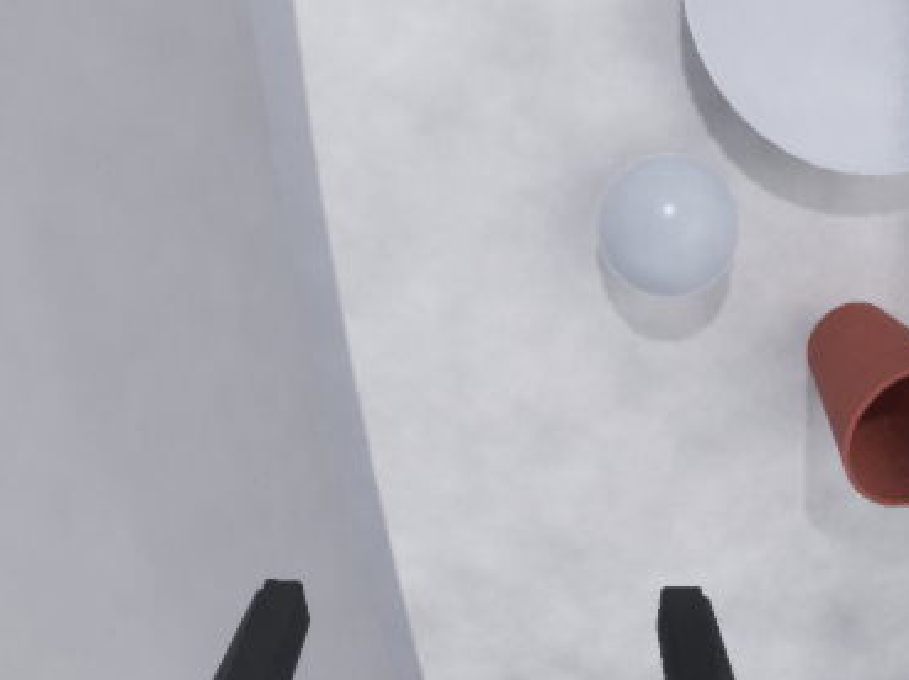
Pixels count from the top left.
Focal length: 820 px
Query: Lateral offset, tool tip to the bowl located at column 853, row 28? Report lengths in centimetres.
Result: 15.7 centimetres to the right
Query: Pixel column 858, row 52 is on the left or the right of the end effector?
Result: right
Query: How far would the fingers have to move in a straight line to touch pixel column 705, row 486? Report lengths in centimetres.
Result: approx. 36.4 centimetres
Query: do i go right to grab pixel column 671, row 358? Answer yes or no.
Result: yes
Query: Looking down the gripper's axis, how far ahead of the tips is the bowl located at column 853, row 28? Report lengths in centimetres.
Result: approx. 28.9 centimetres
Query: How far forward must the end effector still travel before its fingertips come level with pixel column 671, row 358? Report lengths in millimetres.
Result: approx. 296 millimetres
